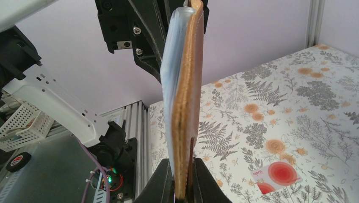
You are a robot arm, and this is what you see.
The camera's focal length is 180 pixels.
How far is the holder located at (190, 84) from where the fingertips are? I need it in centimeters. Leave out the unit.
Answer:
5.0
